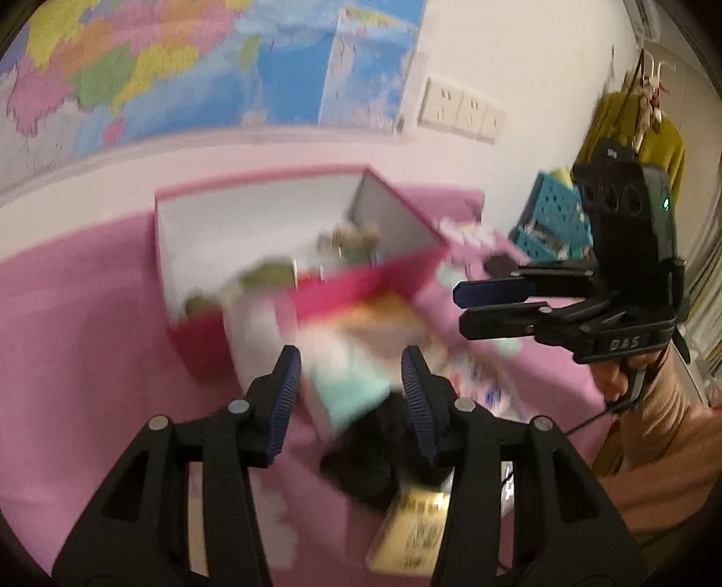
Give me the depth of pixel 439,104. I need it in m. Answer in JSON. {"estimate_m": 0.368}
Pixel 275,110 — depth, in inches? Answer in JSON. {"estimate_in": 11.2}
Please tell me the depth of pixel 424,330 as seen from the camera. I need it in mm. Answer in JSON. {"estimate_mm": 242}
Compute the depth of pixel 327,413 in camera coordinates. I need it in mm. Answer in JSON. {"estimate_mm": 175}
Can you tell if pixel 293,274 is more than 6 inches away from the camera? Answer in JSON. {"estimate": true}
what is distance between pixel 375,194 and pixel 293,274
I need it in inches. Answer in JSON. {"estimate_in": 6.8}
